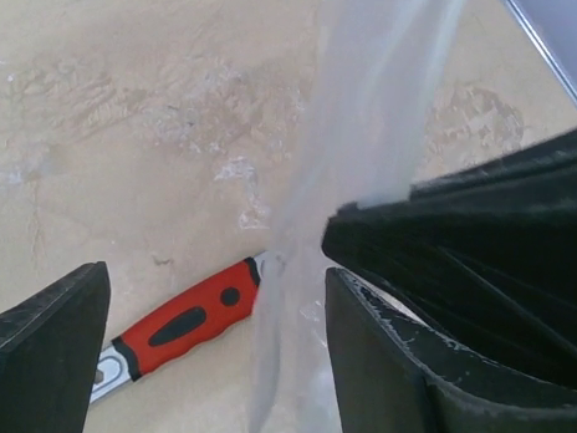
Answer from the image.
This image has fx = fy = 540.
### depth of pixel [377, 325]
In millimetres, please. Tell me briefly.
101mm or so.

### depth of pixel [270, 149]
In millimetres, please. Tell me briefly.
411mm or so.

### depth of pixel [221, 255]
In millimetres, please. Tell me briefly.
378mm or so.

### depth of pixel [143, 146]
In millimetres, please. Tell me briefly.
373mm or so.

### depth of pixel [126, 213]
In millimetres, please. Tell me briefly.
358mm or so.

